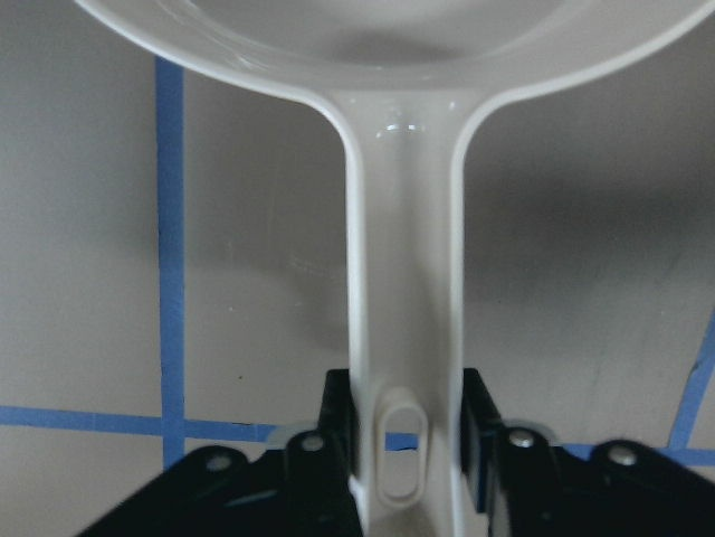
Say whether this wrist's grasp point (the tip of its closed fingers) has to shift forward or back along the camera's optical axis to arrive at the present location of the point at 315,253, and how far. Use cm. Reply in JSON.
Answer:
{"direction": "forward", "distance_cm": 5.6}

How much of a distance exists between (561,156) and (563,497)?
6.07 inches

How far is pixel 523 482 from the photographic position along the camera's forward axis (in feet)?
0.30

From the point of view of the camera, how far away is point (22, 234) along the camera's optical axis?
20.7 centimetres

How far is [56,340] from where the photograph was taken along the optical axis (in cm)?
22.2

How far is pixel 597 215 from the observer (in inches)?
8.50

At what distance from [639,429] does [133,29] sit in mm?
266

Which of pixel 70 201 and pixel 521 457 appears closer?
pixel 521 457

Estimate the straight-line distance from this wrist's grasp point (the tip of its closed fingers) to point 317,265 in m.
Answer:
0.08

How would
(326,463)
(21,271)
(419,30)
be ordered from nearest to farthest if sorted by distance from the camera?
(326,463)
(419,30)
(21,271)

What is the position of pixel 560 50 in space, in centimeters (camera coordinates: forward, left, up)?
(17.1, -6.4, 7.1)

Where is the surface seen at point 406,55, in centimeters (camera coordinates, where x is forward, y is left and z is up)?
(19.3, -1.5, 7.8)

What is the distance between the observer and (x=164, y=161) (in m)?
0.20

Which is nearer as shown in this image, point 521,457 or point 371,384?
point 521,457

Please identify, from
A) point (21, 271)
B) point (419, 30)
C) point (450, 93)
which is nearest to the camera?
point (450, 93)

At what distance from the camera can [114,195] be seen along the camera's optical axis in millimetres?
204

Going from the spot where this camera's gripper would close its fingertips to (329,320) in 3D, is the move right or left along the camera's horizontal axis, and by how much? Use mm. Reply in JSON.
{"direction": "left", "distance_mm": 28}

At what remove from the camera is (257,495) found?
102 mm

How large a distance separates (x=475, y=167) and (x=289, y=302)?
94mm

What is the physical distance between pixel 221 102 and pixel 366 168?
7.8 cm

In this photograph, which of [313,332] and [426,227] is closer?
[426,227]

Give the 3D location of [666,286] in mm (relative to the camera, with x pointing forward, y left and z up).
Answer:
(228, -131, -9)

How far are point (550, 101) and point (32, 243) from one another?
0.693 ft

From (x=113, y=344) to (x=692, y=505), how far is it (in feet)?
0.70

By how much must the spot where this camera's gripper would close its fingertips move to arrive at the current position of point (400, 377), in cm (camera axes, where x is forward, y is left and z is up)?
(-0.8, 0.2, 0.7)

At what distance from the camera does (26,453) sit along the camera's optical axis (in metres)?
0.24

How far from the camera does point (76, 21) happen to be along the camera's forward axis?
0.18 meters
